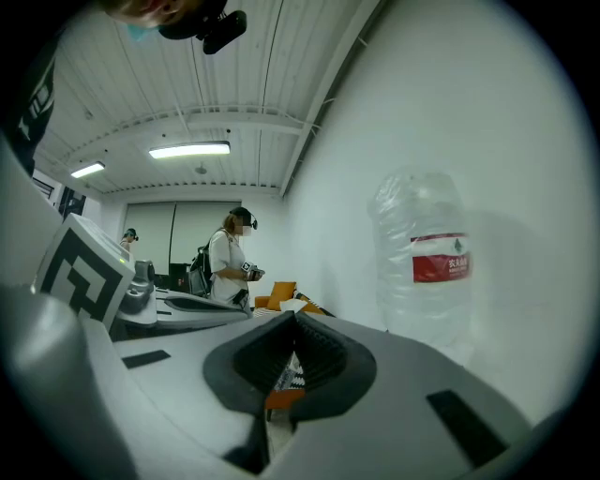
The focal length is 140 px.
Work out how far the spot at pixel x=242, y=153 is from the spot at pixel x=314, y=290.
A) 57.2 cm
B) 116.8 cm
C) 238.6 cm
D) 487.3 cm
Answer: C) 238.6 cm
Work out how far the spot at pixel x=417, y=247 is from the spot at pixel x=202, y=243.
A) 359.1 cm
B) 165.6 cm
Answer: A) 359.1 cm
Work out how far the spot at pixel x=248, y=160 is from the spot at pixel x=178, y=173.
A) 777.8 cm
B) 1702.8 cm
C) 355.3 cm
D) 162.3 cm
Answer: D) 162.3 cm
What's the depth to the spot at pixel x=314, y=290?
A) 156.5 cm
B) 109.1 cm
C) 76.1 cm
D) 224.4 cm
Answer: A) 156.5 cm
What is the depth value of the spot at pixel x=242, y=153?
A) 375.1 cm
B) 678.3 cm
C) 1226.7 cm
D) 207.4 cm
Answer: D) 207.4 cm
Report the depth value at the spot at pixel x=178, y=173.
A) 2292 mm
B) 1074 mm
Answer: A) 2292 mm
